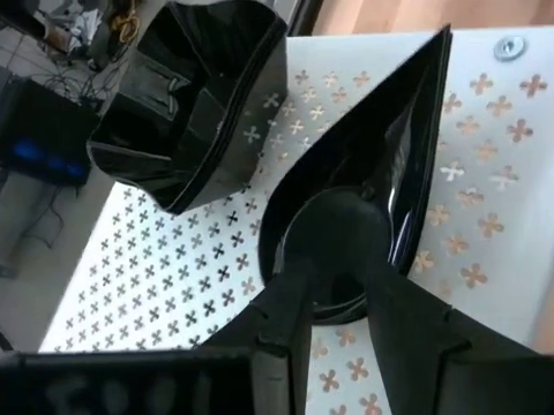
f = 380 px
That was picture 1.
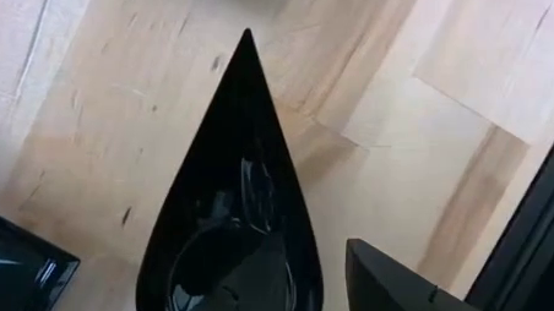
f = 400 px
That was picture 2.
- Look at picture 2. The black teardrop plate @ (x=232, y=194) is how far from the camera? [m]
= 0.105
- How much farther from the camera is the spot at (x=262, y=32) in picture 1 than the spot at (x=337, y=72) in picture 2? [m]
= 0.039
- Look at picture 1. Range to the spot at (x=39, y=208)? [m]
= 2.465
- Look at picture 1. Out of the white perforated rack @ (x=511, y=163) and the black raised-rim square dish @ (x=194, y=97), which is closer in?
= white perforated rack
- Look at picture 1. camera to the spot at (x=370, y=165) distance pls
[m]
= 0.124
